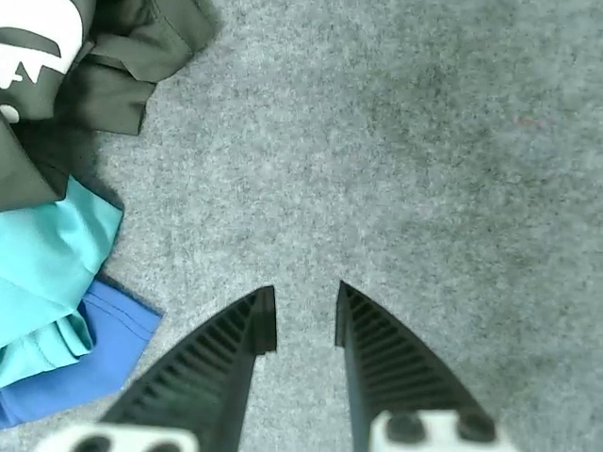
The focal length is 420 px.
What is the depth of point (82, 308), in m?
0.248
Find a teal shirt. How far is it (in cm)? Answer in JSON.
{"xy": [51, 273], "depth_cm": 21.7}
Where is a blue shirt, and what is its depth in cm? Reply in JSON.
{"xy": [65, 377], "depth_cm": 24.6}
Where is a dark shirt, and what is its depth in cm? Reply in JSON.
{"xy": [113, 56], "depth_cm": 20.1}
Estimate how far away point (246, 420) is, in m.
0.254
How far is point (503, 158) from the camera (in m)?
0.226
